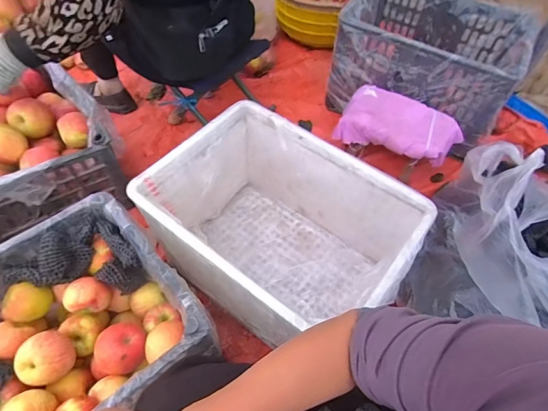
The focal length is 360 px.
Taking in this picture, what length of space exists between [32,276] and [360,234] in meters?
0.653

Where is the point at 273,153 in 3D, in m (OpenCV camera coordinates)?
(0.000, -0.123, 0.858)

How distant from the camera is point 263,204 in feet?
3.228

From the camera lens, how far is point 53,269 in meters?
0.621

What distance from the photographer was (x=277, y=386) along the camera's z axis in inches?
13.21

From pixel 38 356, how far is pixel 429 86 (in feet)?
3.523

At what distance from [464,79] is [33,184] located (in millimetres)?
1047

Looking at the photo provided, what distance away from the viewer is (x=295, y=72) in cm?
134.0

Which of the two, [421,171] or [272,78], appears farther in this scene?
[272,78]

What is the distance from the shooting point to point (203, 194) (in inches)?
32.85

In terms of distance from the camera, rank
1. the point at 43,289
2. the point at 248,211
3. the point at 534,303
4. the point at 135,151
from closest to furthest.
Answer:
1. the point at 534,303
2. the point at 43,289
3. the point at 248,211
4. the point at 135,151

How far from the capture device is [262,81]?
133.5 cm

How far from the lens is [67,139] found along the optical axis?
0.801 m

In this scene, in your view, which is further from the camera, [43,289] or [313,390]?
[43,289]

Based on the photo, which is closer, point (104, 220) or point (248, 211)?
point (104, 220)

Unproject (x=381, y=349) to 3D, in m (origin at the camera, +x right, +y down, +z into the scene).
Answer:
(0.097, 0.129, 0.310)

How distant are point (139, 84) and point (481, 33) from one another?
1.169m

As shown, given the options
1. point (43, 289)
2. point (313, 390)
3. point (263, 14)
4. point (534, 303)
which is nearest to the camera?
point (313, 390)

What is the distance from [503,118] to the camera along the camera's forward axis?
1.272 metres

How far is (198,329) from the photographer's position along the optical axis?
0.521 metres

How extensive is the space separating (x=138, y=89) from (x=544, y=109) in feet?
5.051

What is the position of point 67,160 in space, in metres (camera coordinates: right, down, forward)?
(-0.414, -0.090, 0.744)

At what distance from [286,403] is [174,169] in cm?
53.3
